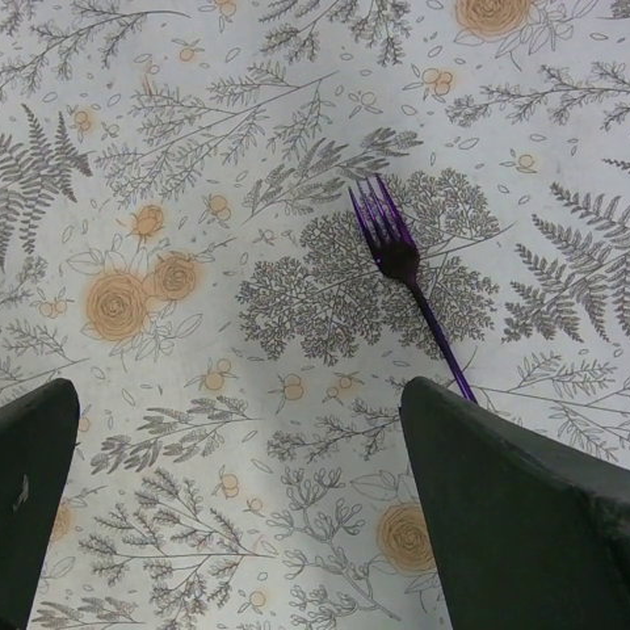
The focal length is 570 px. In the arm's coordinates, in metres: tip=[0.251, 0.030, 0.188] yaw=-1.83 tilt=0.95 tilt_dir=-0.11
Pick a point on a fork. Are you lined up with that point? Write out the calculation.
Fork: at (385, 230)
Going straight down, the gripper lands at: (308, 370)
Gap right in the image ≈ 0.044 m
Gap up in the image ≈ 0.079 m
Image right, in the arm's axes = (cos(yaw), sin(yaw)) = (cos(-1.83), sin(-1.83)) = (-0.256, -0.967)
Image up, in the arm's axes = (-sin(yaw), cos(yaw)) = (0.967, -0.256)
Move = gap right × image right + gap up × image up = 0.044 × (-0.256, -0.967) + 0.079 × (0.967, -0.256) = (0.065, -0.063) m
Goal = tip + move = (0.251, 0.030) + (0.065, -0.063) = (0.316, -0.033) m
Length of the move = √(0.065² + (-0.063)²) = 0.091 m
Lined up (within 0.02 m)? 0.091 ≥ 0.02, so no
